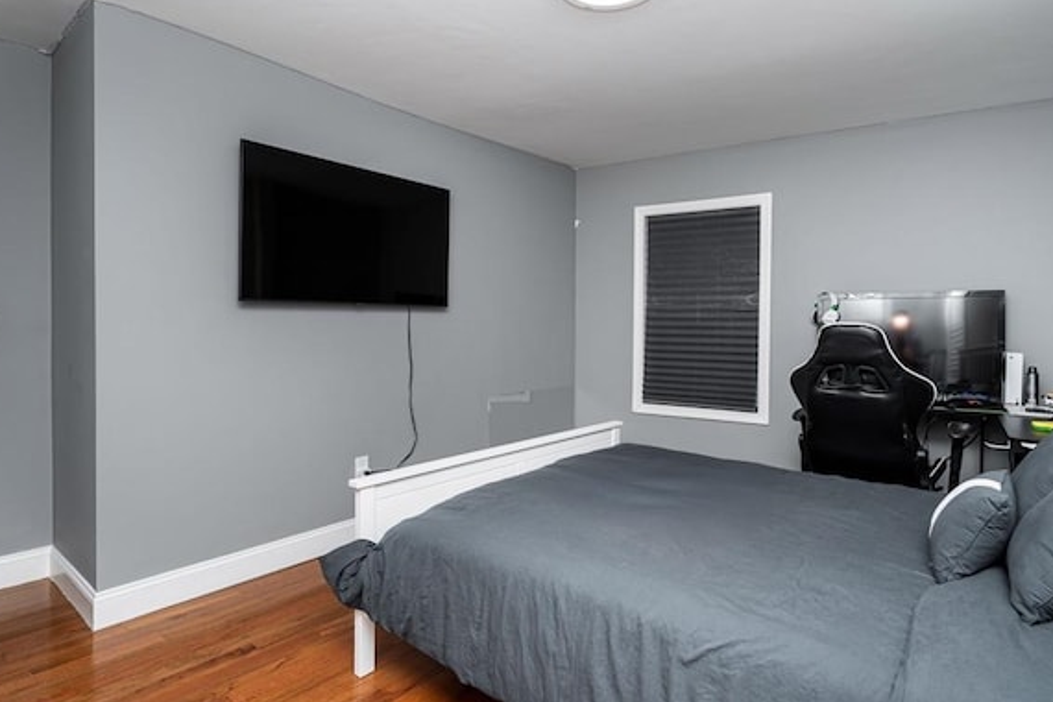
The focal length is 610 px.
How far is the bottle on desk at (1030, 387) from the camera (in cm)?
312.7
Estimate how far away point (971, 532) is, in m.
1.46
